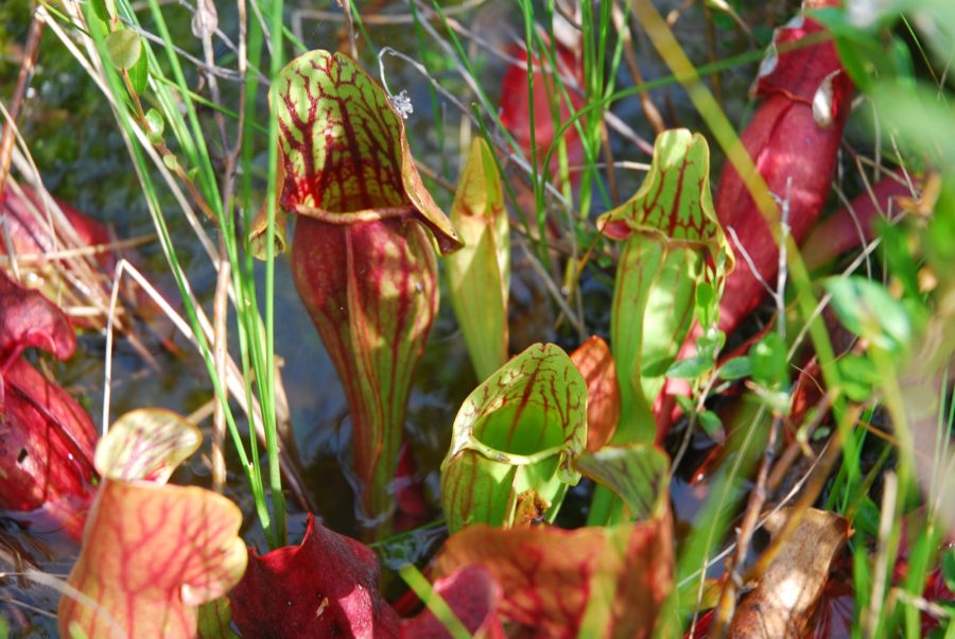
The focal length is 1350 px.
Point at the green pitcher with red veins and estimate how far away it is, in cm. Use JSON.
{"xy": [362, 246], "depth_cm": 44.0}
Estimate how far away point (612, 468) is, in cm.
36.1
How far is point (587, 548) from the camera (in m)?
0.339
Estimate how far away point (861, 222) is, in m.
0.532
